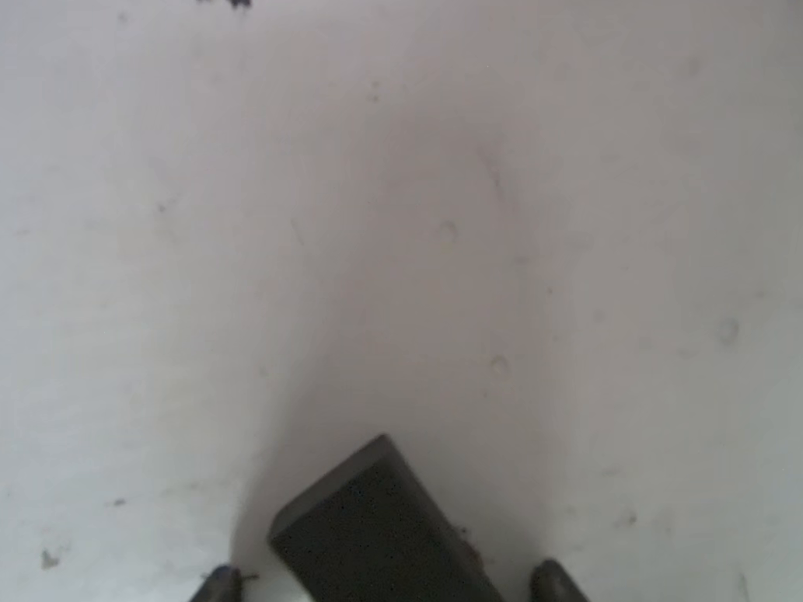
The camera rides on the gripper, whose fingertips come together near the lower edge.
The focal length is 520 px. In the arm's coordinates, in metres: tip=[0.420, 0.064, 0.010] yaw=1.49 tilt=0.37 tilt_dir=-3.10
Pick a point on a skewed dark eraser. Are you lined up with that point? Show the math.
Skewed dark eraser: pixel (396, 598)
Where the gripper would land: (388, 592)
Error right in the picture ≈ 0.002 m
Error up in the picture ≈ 0.004 m
Picture right, in the arm's axes = (cos(yaw), sin(yaw)) = (cos(1.49), sin(1.49)) = (0.081, 0.997)
Picture up, in the arm's axes = (-sin(yaw), cos(yaw)) = (-0.997, 0.081)
Move = error right × picture right + error up × picture up = 0.002 × (0.081, 0.997) + 0.004 × (-0.997, 0.081) = (-0.004, 0.002) m
Goal = tip + move = (0.420, 0.064) + (-0.004, 0.002) = (0.416, 0.066) m
Distance to move = √((-0.004)² + 0.002²) = 0.004 m
Lined up (within 0.02 m)? 0.004 < 0.02, so yes
